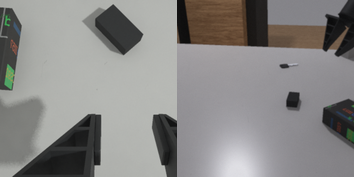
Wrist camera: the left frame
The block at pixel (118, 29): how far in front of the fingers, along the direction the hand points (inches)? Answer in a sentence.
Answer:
The fingertips would come level with the block at pixel (118, 29) after a forward move of 4.0 inches.
